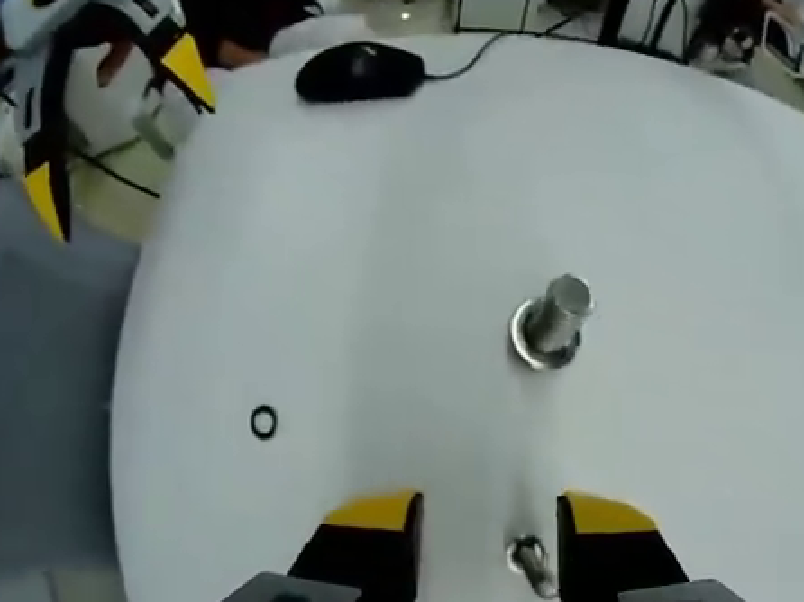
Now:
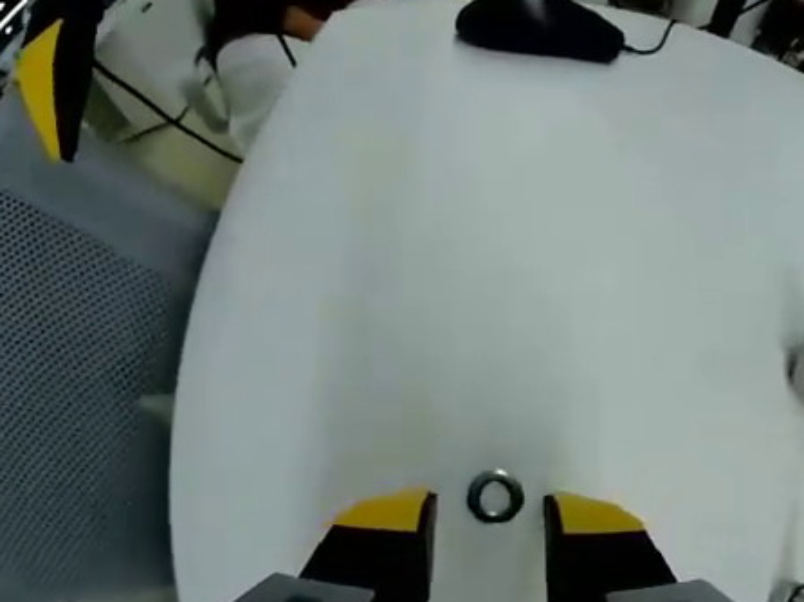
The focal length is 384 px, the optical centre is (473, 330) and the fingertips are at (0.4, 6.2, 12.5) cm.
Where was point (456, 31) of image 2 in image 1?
[302, 89]
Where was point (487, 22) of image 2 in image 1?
[319, 79]
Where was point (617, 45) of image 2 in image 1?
[420, 76]
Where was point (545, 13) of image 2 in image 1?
[364, 62]
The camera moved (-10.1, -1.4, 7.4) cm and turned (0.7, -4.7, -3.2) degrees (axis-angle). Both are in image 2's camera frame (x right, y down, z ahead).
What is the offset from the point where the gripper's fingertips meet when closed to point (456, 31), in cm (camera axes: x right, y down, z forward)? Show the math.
Match in image 1: (302, 89)
Lens distortion: too large to triangulate
Depth: about 19.2 cm
Right of the camera: about -1.1 cm
Down from the camera: about -19.3 cm
From the fingertips = (right, down, depth) - fingertips = (-1.1, -19.3, 19.2) - (0.4, 6.2, 12.5) = (-1.5, -25.5, 6.7) cm
If I closed now, would that point be between the fingertips? no
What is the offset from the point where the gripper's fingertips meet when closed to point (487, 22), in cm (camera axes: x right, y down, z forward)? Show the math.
Match in image 1: (319, 79)
Lens distortion: too large to triangulate
Depth: about 17.9 cm
Right of the camera: about 0.9 cm
Down from the camera: about -18.9 cm
From the fingertips = (right, down, depth) - fingertips = (0.9, -18.9, 17.9) - (0.4, 6.2, 12.5) = (0.5, -25.1, 5.4) cm
If I closed now, would that point be between the fingertips? no
